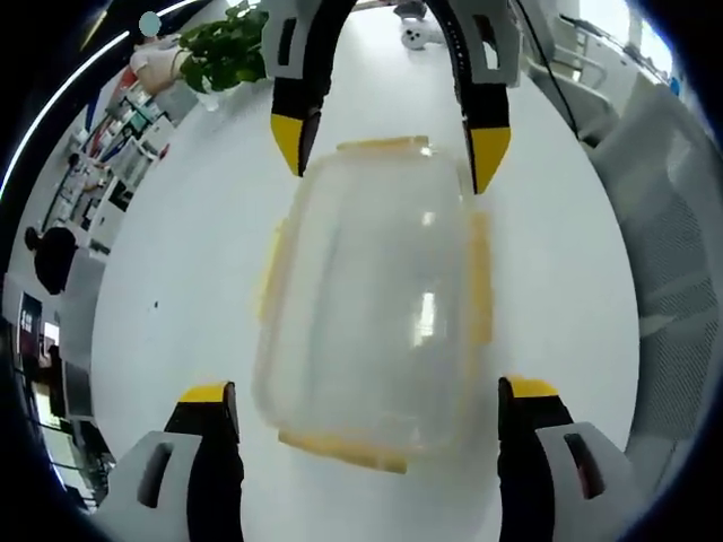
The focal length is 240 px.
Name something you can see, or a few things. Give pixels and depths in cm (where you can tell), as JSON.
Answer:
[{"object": "leafy green plant", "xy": [226, 47]}, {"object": "white table", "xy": [181, 282], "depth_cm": 24.8}]

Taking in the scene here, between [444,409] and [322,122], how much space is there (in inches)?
14.00

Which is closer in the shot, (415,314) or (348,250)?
(415,314)

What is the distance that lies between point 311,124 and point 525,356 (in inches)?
8.09

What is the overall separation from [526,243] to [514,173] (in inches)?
3.07

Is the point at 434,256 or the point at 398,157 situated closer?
the point at 434,256

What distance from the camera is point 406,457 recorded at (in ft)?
0.434

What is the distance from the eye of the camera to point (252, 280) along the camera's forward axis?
216mm

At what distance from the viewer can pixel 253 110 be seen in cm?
38.2

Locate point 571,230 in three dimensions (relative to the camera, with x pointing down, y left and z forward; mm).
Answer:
(-37, -183, 156)

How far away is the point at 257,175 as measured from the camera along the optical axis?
0.908 feet

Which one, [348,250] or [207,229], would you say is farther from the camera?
[207,229]

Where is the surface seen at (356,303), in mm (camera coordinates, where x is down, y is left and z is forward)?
(24, 9, 183)

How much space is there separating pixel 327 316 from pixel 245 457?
16.7cm

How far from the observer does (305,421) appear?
0.518 ft

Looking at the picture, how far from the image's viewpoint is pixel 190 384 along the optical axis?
19.4 cm

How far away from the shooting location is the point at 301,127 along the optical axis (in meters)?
0.110

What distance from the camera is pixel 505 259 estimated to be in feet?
0.544
